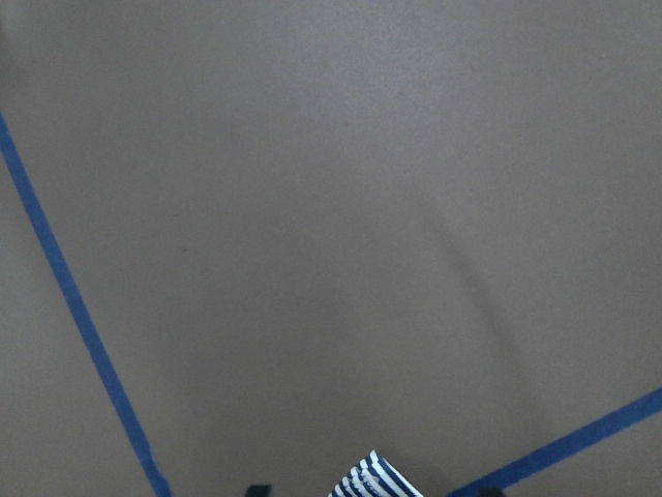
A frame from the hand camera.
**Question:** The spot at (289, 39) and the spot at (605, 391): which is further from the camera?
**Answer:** spot at (289, 39)

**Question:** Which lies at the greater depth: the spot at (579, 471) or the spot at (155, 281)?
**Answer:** spot at (155, 281)

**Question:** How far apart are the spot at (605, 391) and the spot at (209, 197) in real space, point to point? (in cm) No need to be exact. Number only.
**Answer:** 23

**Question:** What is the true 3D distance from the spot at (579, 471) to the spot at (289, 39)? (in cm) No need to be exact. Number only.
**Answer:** 28

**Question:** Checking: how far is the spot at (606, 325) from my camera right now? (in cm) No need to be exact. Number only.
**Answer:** 24

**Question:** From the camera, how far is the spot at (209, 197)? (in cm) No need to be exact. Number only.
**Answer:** 28

